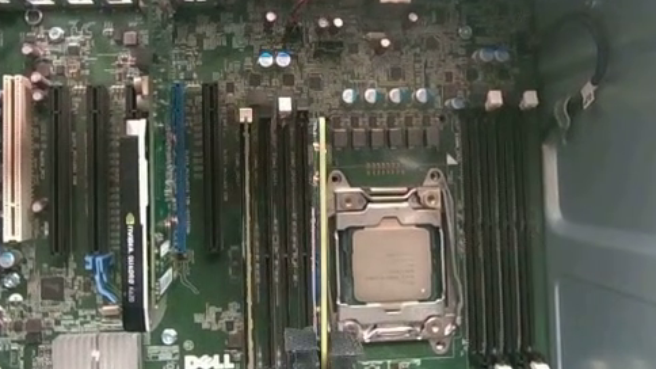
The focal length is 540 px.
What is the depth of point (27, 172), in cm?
28.0
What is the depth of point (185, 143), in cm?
29.5
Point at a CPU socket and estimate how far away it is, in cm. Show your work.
Location: (395, 280)
Opposite edges: (390, 188), (399, 341)
Span in the image = √((399 − 390)² + (341 − 188)²) = 153 px
Physical span ≈ 8.3 cm
Distance from the camera = focal length × physical span / span in the image = 540 × 8.3 / 153 = 29.3 cm
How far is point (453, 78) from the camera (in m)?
0.31
